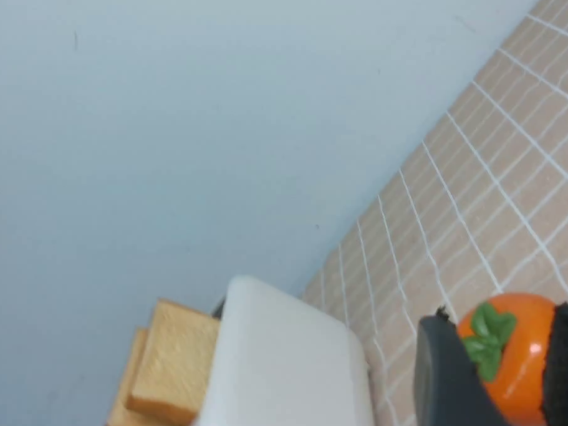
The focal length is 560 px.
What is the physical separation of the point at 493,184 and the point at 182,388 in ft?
1.161

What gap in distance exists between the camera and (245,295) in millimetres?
527

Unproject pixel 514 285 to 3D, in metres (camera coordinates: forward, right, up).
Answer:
(0.454, 0.184, -0.058)

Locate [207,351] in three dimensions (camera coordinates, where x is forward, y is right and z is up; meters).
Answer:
(0.498, -0.067, -0.122)

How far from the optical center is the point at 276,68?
771 millimetres

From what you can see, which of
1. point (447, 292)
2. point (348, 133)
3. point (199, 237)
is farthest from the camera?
point (199, 237)

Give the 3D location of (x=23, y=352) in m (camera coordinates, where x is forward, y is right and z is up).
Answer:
(1.011, -0.467, -0.250)

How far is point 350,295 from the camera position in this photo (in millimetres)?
734

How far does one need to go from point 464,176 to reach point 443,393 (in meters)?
0.575

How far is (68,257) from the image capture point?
0.920 metres

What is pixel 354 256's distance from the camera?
795 mm

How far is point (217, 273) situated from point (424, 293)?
1.438 ft

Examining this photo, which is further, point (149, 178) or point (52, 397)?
point (52, 397)

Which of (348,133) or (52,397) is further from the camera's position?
(52,397)

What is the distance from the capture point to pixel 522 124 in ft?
1.901

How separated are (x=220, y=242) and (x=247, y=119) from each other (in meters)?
0.211

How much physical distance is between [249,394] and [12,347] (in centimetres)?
74.5

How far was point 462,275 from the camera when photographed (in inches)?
20.73

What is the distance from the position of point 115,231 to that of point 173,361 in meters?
0.470

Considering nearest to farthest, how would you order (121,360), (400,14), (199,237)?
1. (400,14)
2. (199,237)
3. (121,360)

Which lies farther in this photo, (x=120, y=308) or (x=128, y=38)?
(x=120, y=308)

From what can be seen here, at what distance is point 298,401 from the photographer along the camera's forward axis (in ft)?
1.487

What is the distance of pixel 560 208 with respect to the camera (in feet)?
1.494
